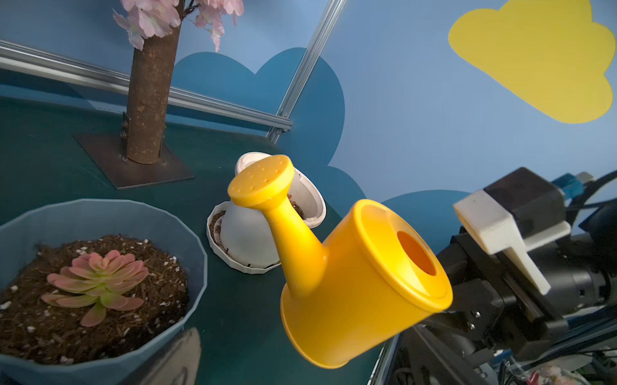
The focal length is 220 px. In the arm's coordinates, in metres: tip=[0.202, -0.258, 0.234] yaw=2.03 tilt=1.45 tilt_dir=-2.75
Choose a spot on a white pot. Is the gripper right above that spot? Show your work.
White pot: at (247, 238)
Spot straight below the gripper: below the picture
Error right in the picture ≈ -0.008 m
Error up in the picture ≈ 0.205 m
Picture right, in the arm's axes = (cos(yaw), sin(yaw)) = (cos(2.03), sin(2.03)) = (-0.443, 0.896)
Picture up, in the arm's axes = (-sin(yaw), cos(yaw)) = (-0.896, -0.443)
Move = error right × picture right + error up × picture up = -0.008 × (-0.443, 0.896) + 0.205 × (-0.896, -0.443) = (-0.180, -0.098) m
Goal = tip + move = (0.202, -0.258) + (-0.180, -0.098) = (0.022, -0.356) m
Distance to move = √((-0.180)² + (-0.098)²) = 0.205 m
Lined up (within 0.02 m)? 0.205 ≥ 0.02, so no
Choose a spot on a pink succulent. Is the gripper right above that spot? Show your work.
Pink succulent: at (97, 277)
Spot straight below the gripper: below the picture
Error right in the picture ≈ -0.120 m
Error up in the picture ≈ 0.065 m
Picture right, in the arm's axes = (cos(yaw), sin(yaw)) = (cos(2.03), sin(2.03)) = (-0.443, 0.896)
Picture up, in the arm's axes = (-sin(yaw), cos(yaw)) = (-0.896, -0.443)
Move = error right × picture right + error up × picture up = -0.120 × (-0.443, 0.896) + 0.065 × (-0.896, -0.443) = (-0.005, -0.136) m
Goal = tip + move = (0.202, -0.258) + (-0.005, -0.136) = (0.197, -0.394) m
Distance to move = √((-0.005)² + (-0.136)²) = 0.136 m
Lined up (within 0.02 m)? 0.136 ≥ 0.02, so no
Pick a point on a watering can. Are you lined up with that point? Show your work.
Watering can: at (367, 282)
Spot straight below the gripper: below the picture
Error right in the picture ≈ 0.044 m
Error up in the picture ≈ 0.039 m
Picture right, in the arm's axes = (cos(yaw), sin(yaw)) = (cos(2.03), sin(2.03)) = (-0.443, 0.896)
Picture up, in the arm's axes = (-sin(yaw), cos(yaw)) = (-0.896, -0.443)
Move = error right × picture right + error up × picture up = 0.044 × (-0.443, 0.896) + 0.039 × (-0.896, -0.443) = (-0.054, 0.022) m
Goal = tip + move = (0.202, -0.258) + (-0.054, 0.022) = (0.148, -0.236) m
Distance to move = √((-0.054)² + 0.022²) = 0.058 m
Lined up (within 0.02 m)? 0.058 ≥ 0.02, so no
